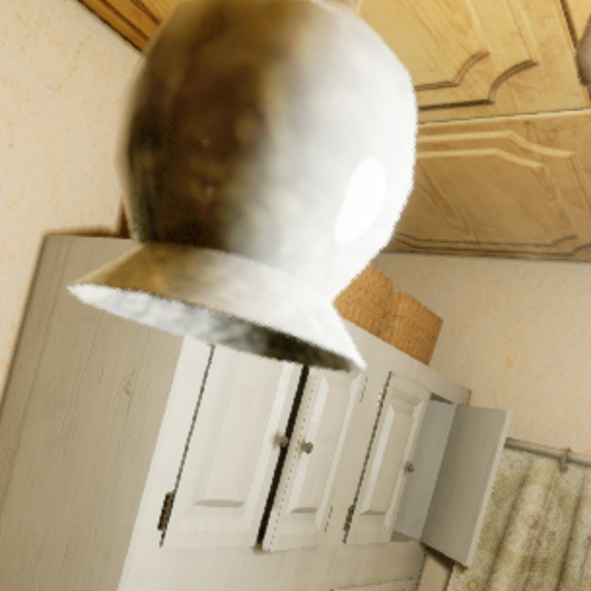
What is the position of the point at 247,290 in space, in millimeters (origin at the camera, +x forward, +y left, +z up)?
(351, 27, 1)

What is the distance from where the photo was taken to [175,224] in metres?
0.38

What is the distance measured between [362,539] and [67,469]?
0.83m

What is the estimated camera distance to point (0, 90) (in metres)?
1.21

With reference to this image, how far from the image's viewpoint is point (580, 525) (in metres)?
1.71

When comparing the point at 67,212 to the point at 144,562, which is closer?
the point at 144,562

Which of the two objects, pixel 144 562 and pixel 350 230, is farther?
pixel 144 562

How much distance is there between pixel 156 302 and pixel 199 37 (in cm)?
20

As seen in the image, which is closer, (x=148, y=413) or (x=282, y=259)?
(x=282, y=259)

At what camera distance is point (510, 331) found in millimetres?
2071

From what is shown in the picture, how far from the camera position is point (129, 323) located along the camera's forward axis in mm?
1071

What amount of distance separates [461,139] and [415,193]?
352mm

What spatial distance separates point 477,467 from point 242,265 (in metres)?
1.58

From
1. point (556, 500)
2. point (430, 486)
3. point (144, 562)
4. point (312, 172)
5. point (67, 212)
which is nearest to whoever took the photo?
point (312, 172)

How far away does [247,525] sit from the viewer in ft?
3.77

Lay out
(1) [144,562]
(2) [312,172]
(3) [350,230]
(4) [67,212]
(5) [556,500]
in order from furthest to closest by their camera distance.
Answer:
(5) [556,500] → (4) [67,212] → (1) [144,562] → (3) [350,230] → (2) [312,172]

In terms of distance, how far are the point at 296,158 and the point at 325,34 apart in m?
0.07

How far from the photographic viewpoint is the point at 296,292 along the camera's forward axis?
37 centimetres

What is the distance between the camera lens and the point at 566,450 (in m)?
1.73

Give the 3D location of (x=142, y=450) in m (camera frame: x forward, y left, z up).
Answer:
(0.97, 0.25, -0.25)

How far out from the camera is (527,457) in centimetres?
181

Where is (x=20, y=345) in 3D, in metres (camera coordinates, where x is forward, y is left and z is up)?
(1.24, 0.57, -0.10)

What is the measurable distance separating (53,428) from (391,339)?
103 centimetres
